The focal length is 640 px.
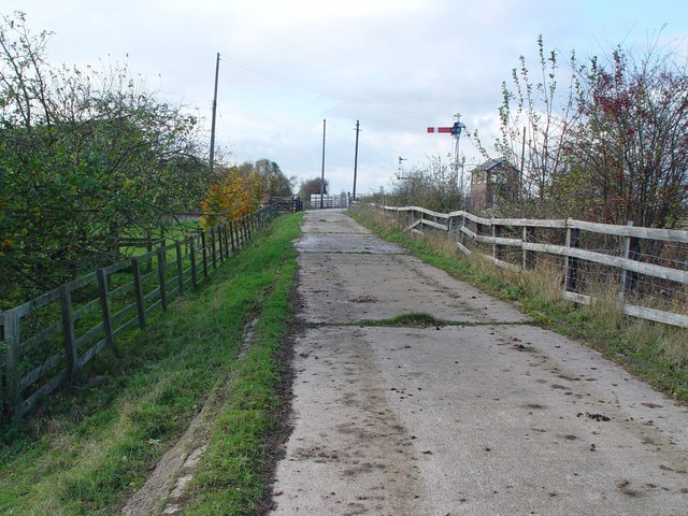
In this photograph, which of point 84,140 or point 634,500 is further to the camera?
point 84,140

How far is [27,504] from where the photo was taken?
433 centimetres

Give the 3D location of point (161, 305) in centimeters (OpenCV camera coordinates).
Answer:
(-337, 88, 1184)

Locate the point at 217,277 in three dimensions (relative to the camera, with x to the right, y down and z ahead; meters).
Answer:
(-3.03, 0.48, 15.38)

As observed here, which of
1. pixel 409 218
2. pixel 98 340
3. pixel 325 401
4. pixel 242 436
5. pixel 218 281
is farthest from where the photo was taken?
pixel 409 218

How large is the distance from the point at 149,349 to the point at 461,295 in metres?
5.04

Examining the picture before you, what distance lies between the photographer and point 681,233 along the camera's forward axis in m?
6.75

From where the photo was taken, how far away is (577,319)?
27.1ft

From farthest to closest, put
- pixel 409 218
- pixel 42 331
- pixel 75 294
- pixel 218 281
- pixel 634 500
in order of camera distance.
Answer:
pixel 409 218 → pixel 218 281 → pixel 75 294 → pixel 42 331 → pixel 634 500

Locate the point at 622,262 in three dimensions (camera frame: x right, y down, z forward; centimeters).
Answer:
(342, 6, 786)

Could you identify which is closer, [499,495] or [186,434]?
[499,495]

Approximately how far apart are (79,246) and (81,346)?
4.42ft

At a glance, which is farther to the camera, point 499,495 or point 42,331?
point 42,331

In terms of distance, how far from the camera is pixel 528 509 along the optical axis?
11.4 feet

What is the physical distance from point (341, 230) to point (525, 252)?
54.5 ft

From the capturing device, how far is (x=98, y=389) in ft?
24.8

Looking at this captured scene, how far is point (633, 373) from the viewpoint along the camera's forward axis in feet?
20.0

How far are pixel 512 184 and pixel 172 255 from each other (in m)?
11.3

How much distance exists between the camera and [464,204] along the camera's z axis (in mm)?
20438

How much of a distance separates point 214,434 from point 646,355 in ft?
14.8

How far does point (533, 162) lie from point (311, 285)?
4908 millimetres

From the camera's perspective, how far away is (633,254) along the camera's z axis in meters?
7.92

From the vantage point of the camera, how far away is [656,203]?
887cm
